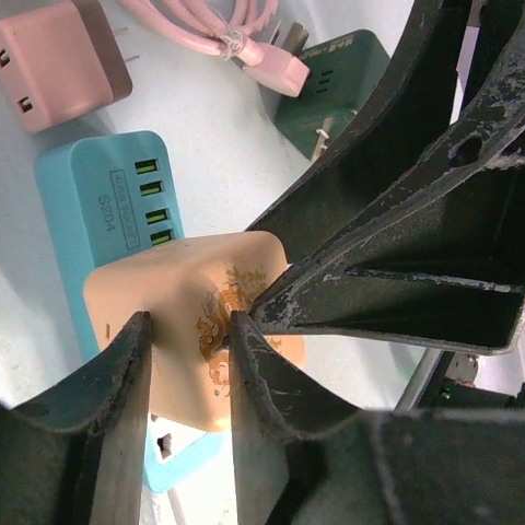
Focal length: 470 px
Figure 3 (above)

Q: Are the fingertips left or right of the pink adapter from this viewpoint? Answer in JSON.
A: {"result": "right"}
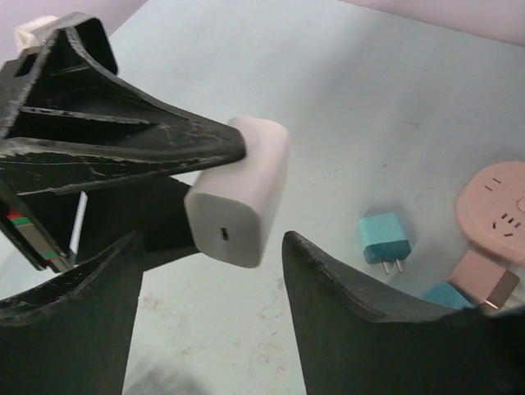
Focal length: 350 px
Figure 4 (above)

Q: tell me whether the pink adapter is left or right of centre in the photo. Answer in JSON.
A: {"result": "right"}
